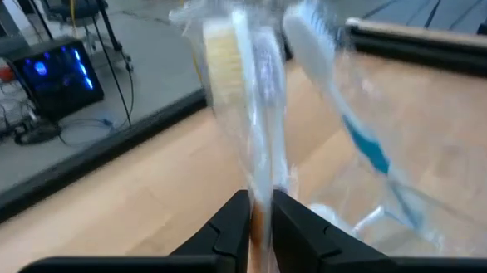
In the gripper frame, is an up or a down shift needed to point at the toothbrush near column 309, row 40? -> up
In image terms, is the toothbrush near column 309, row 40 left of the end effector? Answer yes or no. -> no
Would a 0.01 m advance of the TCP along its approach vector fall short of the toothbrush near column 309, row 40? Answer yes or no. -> yes
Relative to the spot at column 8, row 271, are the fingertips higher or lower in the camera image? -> higher
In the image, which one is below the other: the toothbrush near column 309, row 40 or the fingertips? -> the fingertips
